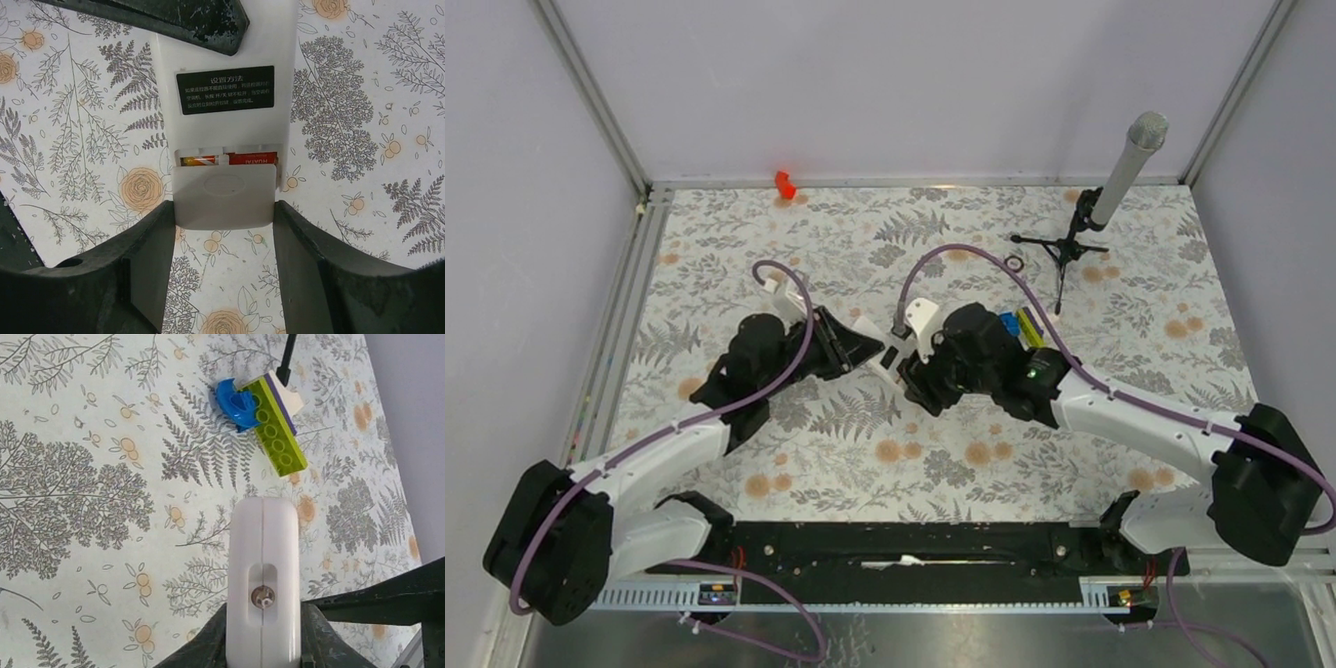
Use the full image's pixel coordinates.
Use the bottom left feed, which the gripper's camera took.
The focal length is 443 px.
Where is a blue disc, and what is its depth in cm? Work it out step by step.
Location: (235, 406)
Opposite edges: (219, 381), (256, 425)
Size in pixels = sqrt((256 - 219)^2 + (425 - 381)^2) = 57 px
Real size ≈ 5.0 cm
Depth = focal length * real size / size in pixels = 443 * 5.0 / 57 = 38.9 cm
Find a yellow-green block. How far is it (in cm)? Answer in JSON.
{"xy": [278, 436], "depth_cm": 42.8}
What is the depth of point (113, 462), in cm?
29.7
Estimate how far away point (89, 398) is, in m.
0.291
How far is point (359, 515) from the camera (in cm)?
60.0
